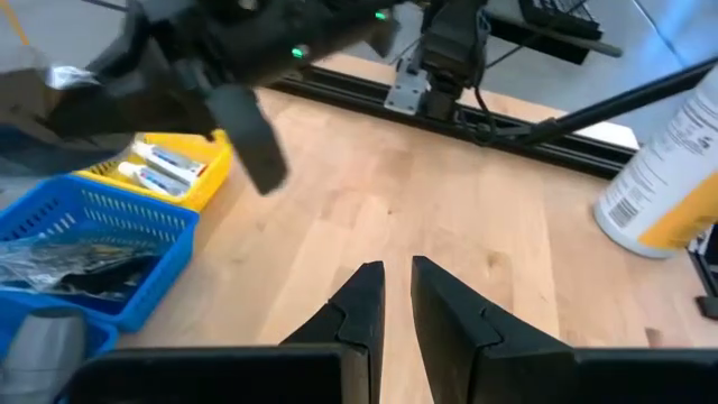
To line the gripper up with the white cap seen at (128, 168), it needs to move 27cm left.
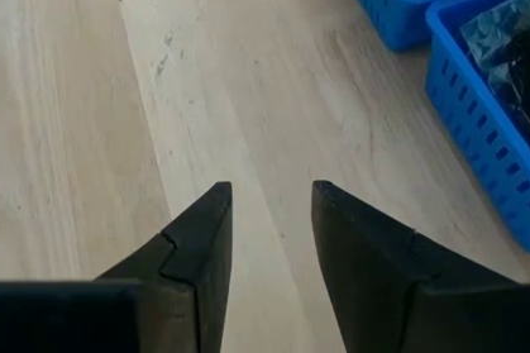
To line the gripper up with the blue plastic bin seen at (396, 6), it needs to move 6cm right.
